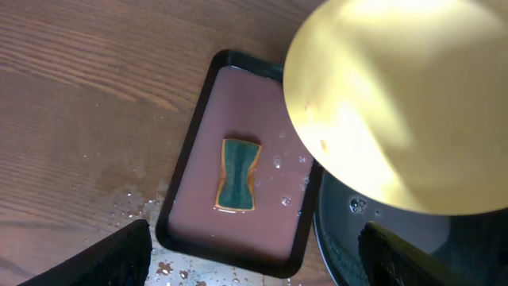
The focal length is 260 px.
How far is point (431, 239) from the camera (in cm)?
38.4
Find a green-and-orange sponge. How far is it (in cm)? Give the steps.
Location: (237, 175)
Edge pixels: (233, 209), (242, 141)
Apparent size = √((242 - 233)² + (209 - 141)²) = 69 px
Actual size ≈ 9.3 cm
Distance = focal length × actual size / apparent size = 260 × 9.3 / 69 = 35.0 cm
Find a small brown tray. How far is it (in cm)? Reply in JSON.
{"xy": [198, 198], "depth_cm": 35.0}
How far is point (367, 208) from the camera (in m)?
0.378
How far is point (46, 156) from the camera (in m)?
0.334
